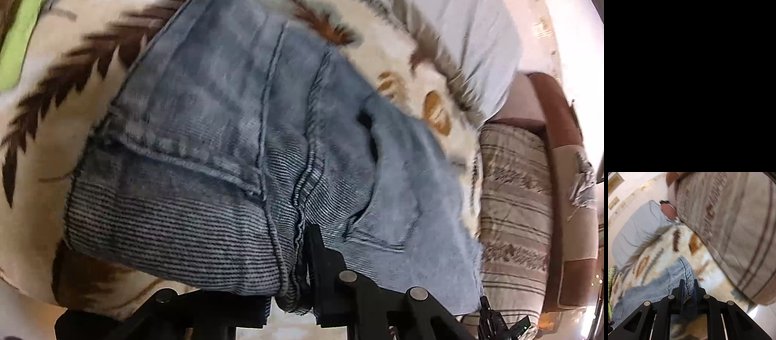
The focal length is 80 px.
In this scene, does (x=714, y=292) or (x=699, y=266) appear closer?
(x=714, y=292)

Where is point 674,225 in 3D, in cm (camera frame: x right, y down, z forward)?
(-12.3, -22.4, 53.4)

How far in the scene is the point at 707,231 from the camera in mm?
232

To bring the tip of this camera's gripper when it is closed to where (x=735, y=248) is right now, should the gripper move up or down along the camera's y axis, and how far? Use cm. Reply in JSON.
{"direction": "up", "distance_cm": 5.7}

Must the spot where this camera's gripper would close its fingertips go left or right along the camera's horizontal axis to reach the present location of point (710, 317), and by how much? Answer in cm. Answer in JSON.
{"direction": "right", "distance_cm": 2.1}

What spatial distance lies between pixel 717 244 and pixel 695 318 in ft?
0.611

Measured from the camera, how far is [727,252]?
0.156 meters

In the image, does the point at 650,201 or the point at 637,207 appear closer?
the point at 650,201

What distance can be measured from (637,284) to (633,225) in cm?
46.0

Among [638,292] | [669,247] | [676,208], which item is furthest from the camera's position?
[676,208]

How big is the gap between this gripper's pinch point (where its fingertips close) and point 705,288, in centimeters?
7.1

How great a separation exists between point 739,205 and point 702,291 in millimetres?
157

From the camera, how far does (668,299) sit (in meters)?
0.069

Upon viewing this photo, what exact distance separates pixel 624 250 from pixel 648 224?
28.6 centimetres

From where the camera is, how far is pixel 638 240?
0.473 metres

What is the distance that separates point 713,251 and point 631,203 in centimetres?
99.4

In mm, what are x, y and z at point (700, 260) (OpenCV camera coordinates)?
(25, 14, 239)

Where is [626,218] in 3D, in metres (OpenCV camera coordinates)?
(-0.742, -0.454, 0.601)

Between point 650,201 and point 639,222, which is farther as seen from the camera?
point 650,201

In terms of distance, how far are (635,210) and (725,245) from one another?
2.470 ft

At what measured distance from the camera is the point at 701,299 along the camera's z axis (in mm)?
72

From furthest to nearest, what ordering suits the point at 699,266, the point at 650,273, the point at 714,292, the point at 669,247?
the point at 669,247 > the point at 650,273 > the point at 699,266 > the point at 714,292

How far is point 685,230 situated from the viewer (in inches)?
16.23

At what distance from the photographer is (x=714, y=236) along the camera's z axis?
0.200m

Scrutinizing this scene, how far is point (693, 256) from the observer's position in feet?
0.867

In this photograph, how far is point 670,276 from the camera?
0.238 m

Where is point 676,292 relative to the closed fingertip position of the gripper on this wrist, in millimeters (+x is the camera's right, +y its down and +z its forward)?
(-12, 0, -41)
